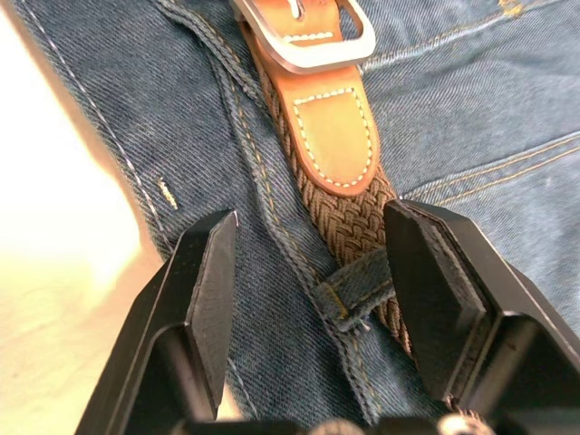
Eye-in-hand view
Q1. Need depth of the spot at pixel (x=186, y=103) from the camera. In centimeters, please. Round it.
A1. I'd say 11cm.

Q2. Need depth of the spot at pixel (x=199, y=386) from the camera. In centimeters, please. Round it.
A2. 7cm, roughly.

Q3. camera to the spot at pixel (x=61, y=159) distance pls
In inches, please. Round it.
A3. The spot at pixel (x=61, y=159) sits about 4in away.

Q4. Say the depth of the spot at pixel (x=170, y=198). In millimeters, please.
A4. The depth is 97mm.

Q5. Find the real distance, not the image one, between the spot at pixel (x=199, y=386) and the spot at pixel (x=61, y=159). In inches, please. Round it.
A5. ~3in

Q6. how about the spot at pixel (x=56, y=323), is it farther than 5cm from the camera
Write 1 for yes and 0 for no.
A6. 1

